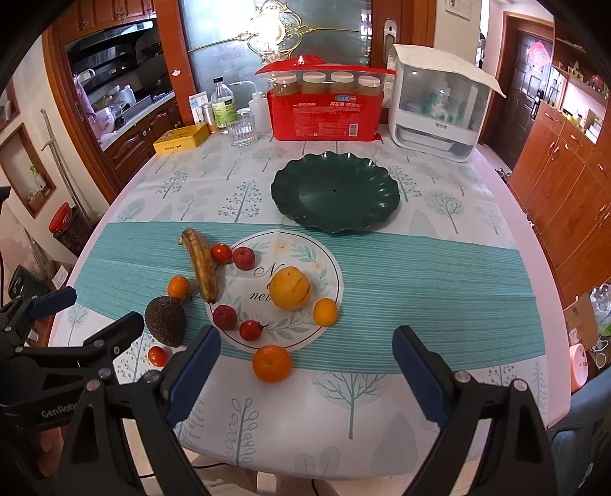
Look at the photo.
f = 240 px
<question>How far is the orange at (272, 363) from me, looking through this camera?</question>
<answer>23.9 cm</answer>
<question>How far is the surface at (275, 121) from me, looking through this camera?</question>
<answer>52.7 cm</answer>
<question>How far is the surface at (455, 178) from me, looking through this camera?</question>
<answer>47.4 cm</answer>
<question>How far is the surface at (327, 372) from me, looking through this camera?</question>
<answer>26.2 cm</answer>
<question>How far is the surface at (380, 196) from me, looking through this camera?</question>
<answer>41.5 cm</answer>
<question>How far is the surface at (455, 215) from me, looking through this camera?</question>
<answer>40.1 cm</answer>
